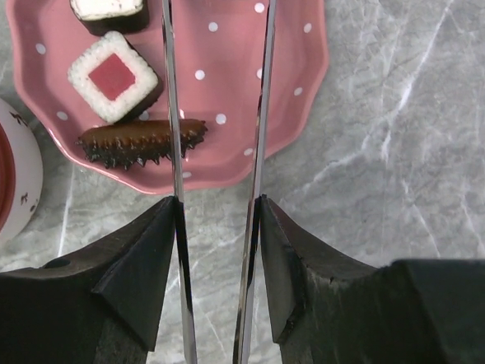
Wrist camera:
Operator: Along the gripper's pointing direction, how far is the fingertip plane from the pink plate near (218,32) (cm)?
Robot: 12.3 centimetres
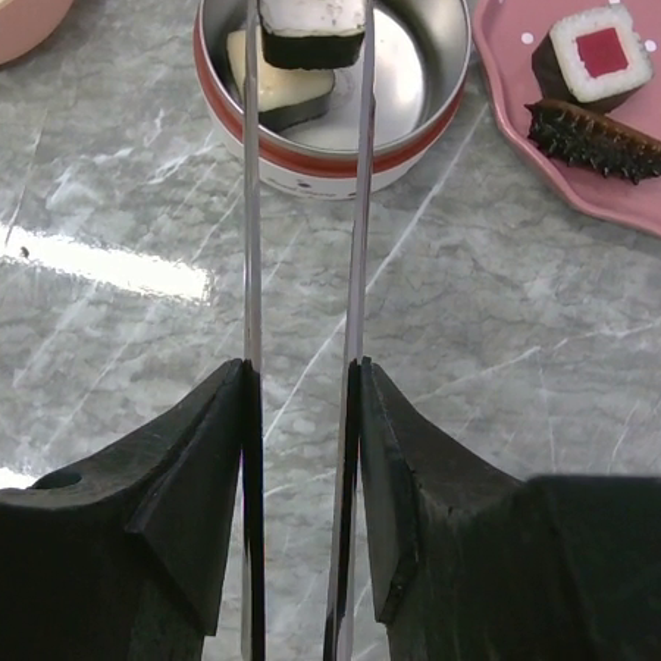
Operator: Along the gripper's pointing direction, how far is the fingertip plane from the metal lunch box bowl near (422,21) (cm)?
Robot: 19.1 centimetres
